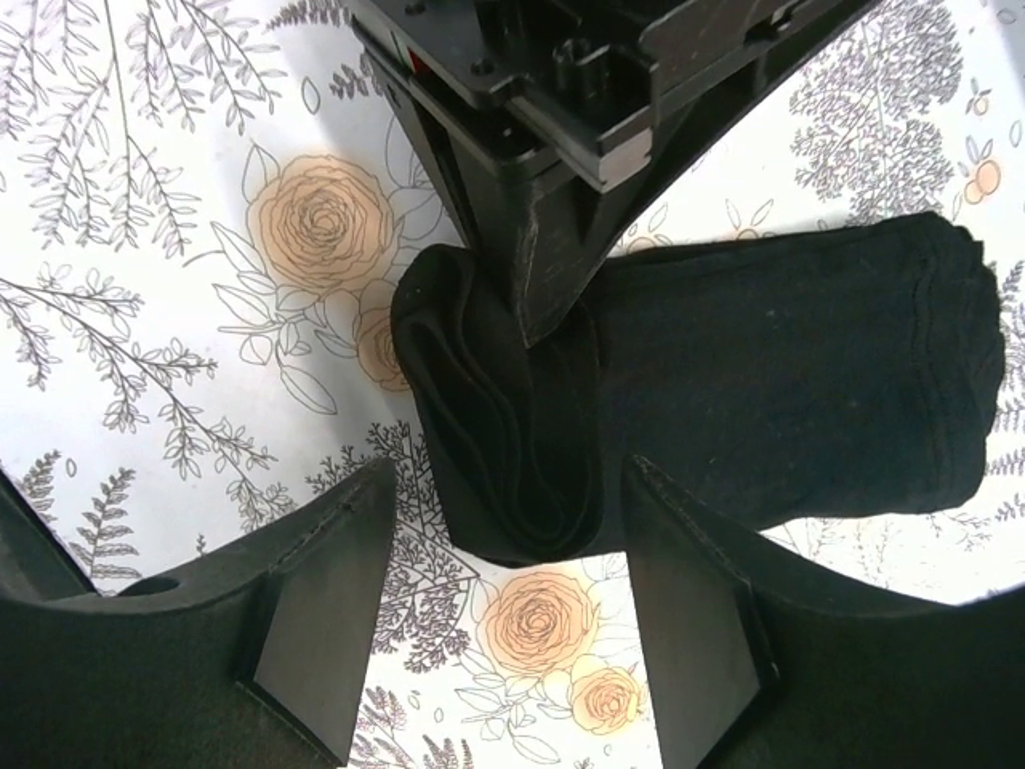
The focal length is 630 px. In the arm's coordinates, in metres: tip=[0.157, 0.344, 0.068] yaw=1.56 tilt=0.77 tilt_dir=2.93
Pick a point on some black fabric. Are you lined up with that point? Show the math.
Black fabric: at (798, 375)
Where the gripper would land if it went straight down: (497, 458)
Gap right in the image ~ 0.106 m
Gap up in the image ~ 0.017 m
Image right, in the arm's axes = (cos(yaw), sin(yaw)) = (cos(1.56), sin(1.56)) = (0.011, 1.000)
Image up, in the arm's axes = (-sin(yaw), cos(yaw)) = (-1.000, 0.011)
Move = gap right * image right + gap up * image up = 0.106 * (0.011, 1.000) + 0.017 * (-1.000, 0.011) = (-0.016, 0.106) m
Target = tip + move = (0.157, 0.344) + (-0.016, 0.106) = (0.141, 0.450) m
Distance to move = sqrt((-0.016)**2 + 0.106**2) = 0.107 m
Lined up (within 0.02 m)? 0.107 >= 0.02, so no
